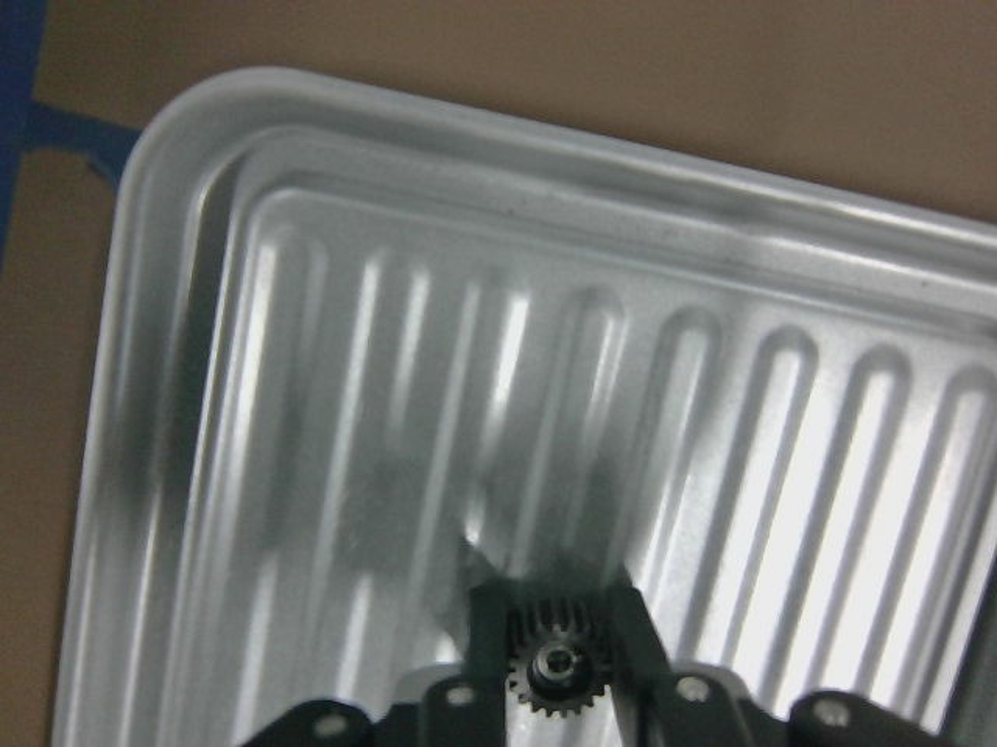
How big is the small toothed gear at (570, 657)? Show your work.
Actual size ~ 1.7 cm
Edges: (510, 657), (609, 657)
Apparent size = 609 - 510 = 99 px
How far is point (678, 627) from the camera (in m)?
0.158
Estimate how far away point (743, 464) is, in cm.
15.3
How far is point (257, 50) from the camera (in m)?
0.139
